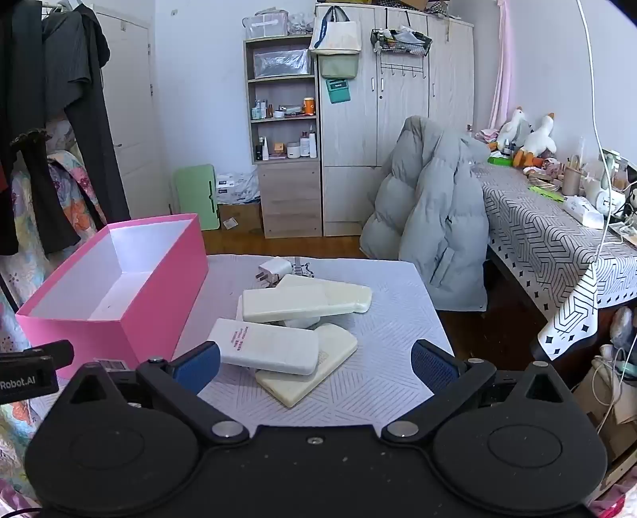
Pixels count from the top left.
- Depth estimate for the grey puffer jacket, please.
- roughly 32.3 inches
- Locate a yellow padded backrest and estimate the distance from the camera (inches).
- I can't answer that: there isn't a yellow padded backrest in the photo.
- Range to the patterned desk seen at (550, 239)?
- roughly 20.7 inches
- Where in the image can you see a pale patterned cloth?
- (382, 379)
